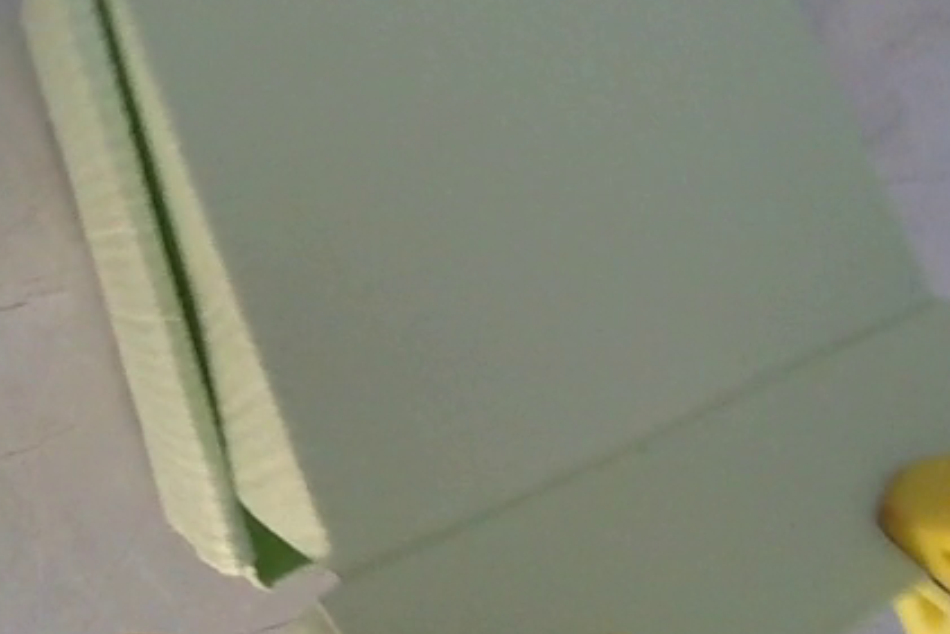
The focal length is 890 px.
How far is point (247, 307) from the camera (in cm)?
12.3
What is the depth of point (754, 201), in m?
0.17
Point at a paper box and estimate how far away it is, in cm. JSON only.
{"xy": [495, 188], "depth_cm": 14.5}
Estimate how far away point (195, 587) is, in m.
0.18
